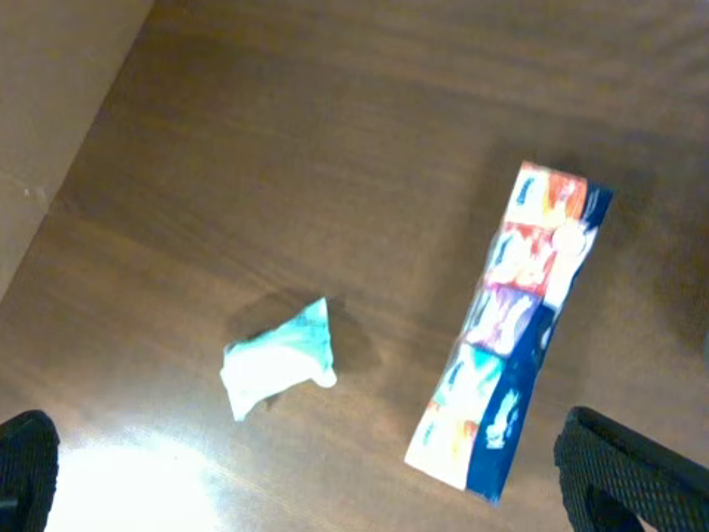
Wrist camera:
### Along the approach direction, how far is the small teal packet at column 273, row 361 past the fingertips? Answer in a sentence.
The forward offset of the small teal packet at column 273, row 361 from the gripper's fingertips along the gripper's axis is 28.6 cm.

### Does aligning the hand with the small teal packet at column 273, row 361 involve moving right?
no

